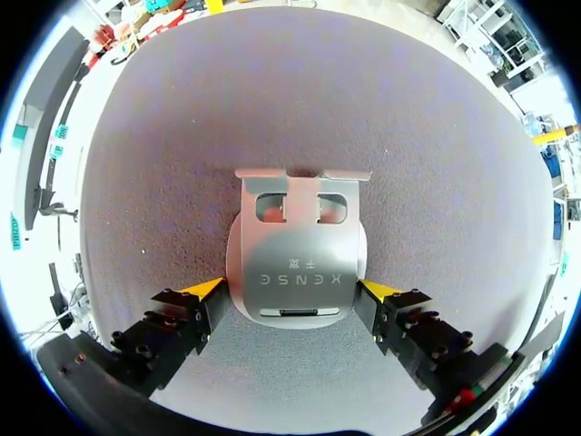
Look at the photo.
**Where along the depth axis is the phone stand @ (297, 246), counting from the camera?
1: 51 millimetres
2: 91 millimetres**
2: 91 millimetres

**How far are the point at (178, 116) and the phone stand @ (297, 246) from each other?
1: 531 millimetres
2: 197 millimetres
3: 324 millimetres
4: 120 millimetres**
4: 120 millimetres

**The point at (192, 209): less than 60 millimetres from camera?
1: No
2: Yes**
1: No

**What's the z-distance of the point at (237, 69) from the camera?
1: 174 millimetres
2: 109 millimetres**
2: 109 millimetres

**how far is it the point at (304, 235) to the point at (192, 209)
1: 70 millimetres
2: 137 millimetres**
1: 70 millimetres

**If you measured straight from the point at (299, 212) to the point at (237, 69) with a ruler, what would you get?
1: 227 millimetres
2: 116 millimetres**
2: 116 millimetres

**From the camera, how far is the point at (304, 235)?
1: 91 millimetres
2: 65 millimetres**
1: 91 millimetres

